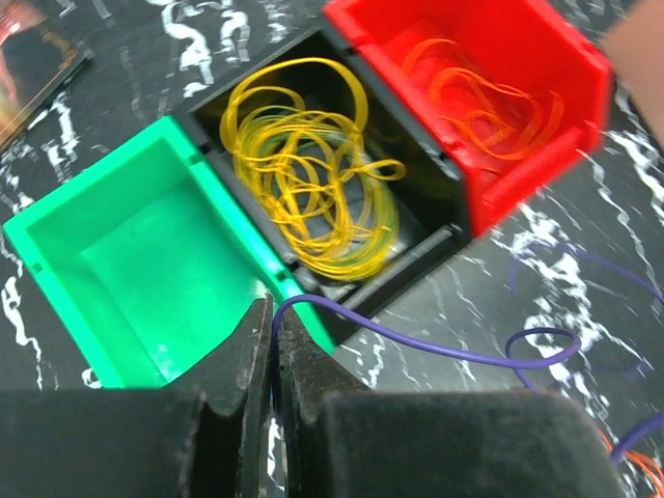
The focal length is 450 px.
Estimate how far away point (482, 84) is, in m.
0.35
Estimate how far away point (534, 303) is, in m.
0.33
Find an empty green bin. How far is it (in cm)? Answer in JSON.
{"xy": [129, 258], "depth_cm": 33.7}
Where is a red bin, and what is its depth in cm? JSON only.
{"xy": [564, 62], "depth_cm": 29.4}
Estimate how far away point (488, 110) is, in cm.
35.4
